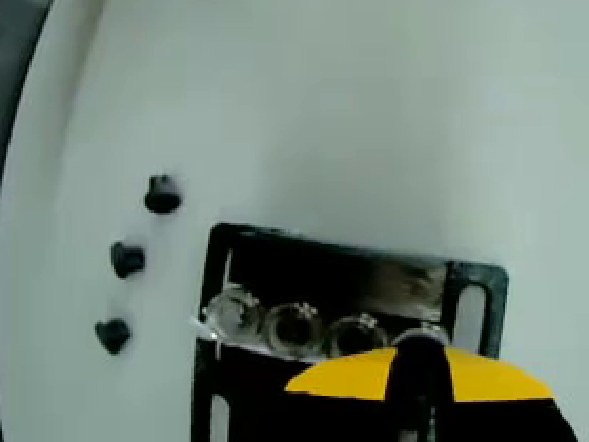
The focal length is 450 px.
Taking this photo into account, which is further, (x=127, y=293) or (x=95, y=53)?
(x=95, y=53)

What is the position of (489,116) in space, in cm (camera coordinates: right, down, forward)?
(8.9, -4.7, 18.8)

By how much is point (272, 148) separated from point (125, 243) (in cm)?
9.8

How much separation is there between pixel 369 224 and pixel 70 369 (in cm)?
20.1

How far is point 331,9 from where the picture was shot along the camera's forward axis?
0.703 feet

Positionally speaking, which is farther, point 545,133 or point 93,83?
point 93,83

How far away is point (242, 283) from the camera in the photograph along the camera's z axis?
166mm

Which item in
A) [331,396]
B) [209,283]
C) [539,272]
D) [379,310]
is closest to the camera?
[331,396]

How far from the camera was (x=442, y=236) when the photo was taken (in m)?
0.190

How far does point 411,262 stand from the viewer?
15.2cm

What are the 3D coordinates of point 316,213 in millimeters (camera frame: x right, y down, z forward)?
(10, -3, 206)

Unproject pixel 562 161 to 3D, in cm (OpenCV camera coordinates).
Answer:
(12.2, -2.5, 17.7)

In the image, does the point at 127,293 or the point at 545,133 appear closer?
the point at 545,133

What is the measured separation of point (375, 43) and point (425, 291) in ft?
0.416

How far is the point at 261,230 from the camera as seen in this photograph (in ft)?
0.687

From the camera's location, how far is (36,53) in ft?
0.897

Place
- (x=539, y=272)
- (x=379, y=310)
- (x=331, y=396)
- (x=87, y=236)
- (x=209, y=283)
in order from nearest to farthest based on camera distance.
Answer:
1. (x=331, y=396)
2. (x=379, y=310)
3. (x=539, y=272)
4. (x=209, y=283)
5. (x=87, y=236)

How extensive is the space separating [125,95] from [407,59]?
16.1 centimetres

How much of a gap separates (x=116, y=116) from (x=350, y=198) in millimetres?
145

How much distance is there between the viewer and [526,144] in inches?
7.19

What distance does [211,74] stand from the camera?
0.749 ft

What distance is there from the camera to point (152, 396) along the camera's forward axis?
8.77 inches

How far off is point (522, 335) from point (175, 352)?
0.167 meters
